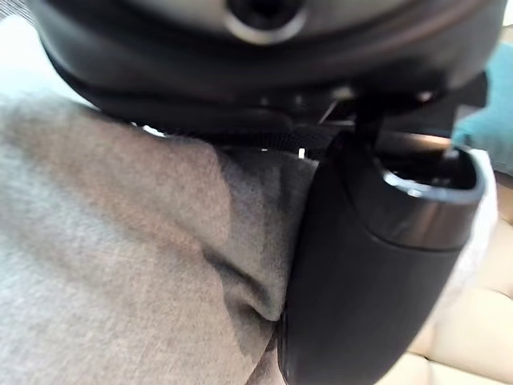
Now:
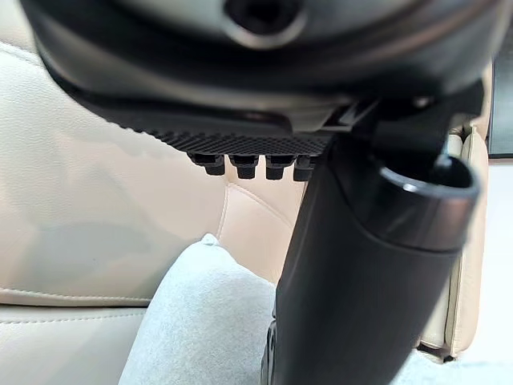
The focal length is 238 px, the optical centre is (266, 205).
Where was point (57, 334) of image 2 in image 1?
hidden
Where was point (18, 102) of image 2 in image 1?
hidden
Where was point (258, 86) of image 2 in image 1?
on the gripper
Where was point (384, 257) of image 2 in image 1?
on the gripper
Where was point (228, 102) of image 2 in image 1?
moved
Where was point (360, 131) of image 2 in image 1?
on the gripper
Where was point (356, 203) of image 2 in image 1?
on the gripper
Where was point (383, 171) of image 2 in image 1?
on the gripper
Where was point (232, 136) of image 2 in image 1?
on the gripper
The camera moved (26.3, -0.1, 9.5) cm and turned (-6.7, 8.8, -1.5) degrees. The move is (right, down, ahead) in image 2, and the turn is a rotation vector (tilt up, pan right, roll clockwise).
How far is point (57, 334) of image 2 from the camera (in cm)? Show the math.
Same point in image 1: hidden, so can't triangulate
Depth by eye ≈ 23.0 cm
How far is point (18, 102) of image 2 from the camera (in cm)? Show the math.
Same point in image 1: hidden, so can't triangulate
Depth by eye ≈ 19.3 cm
